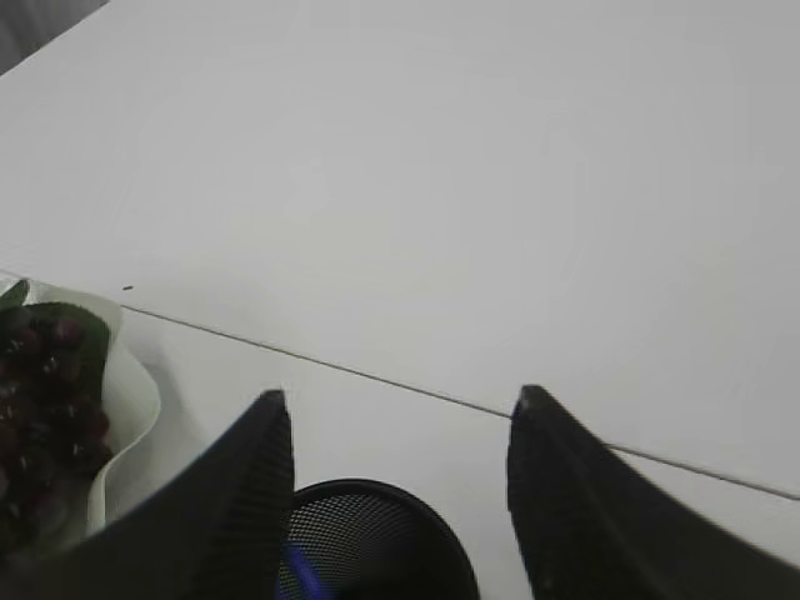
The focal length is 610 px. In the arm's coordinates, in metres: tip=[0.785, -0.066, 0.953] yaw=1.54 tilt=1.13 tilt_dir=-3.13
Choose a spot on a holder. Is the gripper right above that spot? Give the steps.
Holder: pixel (375, 543)
Going straight down, the gripper lands at: (423, 548)
Gap right in the image ~ -0.016 m
Gap up in the image ~ 0.006 m
Image right, in the arm's axes = (cos(yaw), sin(yaw)) = (cos(1.54), sin(1.54)) = (0.031, 1.000)
Image up, in the arm's axes = (-sin(yaw), cos(yaw)) = (-1.000, 0.031)
Move = gap right * image right + gap up * image up = -0.016 * (0.031, 1.000) + 0.006 * (-1.000, 0.031) = (-0.006, -0.016) m
New position = tip + move = (0.785, -0.066) + (-0.006, -0.016) = (0.779, -0.082) m
Distance to move = sqrt((-0.006)**2 + (-0.016)**2) = 0.017 m
Lined up (within 0.02 m)? 0.017 < 0.02, so yes
